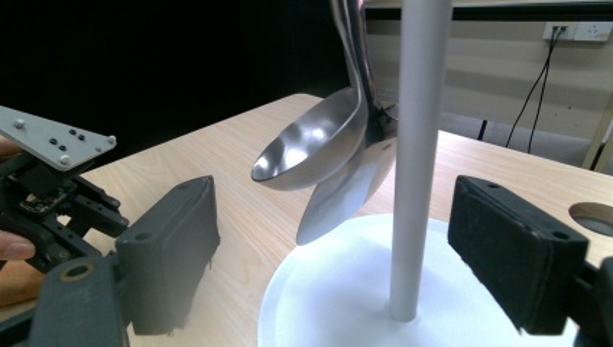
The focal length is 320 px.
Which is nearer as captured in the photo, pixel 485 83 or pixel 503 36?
pixel 503 36

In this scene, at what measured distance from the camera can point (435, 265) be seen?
9.85 inches

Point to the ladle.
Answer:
(311, 148)

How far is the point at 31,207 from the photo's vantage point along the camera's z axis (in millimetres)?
233

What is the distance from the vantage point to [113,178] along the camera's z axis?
464 mm

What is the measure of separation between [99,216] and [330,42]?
1285mm

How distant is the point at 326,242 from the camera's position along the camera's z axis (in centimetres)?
28.6

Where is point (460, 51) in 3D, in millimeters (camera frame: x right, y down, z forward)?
(657, -517, 1327)

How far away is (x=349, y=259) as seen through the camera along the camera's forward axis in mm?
267

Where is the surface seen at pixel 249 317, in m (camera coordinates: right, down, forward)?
(-0.044, 0.112, 0.243)

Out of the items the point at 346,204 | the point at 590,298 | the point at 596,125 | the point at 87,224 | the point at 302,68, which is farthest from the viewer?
the point at 302,68

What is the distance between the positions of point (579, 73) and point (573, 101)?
102 millimetres

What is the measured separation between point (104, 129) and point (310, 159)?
127.8 cm

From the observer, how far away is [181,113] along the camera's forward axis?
1331mm

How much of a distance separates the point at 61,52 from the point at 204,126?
563 millimetres

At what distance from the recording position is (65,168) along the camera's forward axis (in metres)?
0.22

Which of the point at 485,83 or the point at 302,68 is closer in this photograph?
the point at 485,83

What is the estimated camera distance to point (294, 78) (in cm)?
162.2
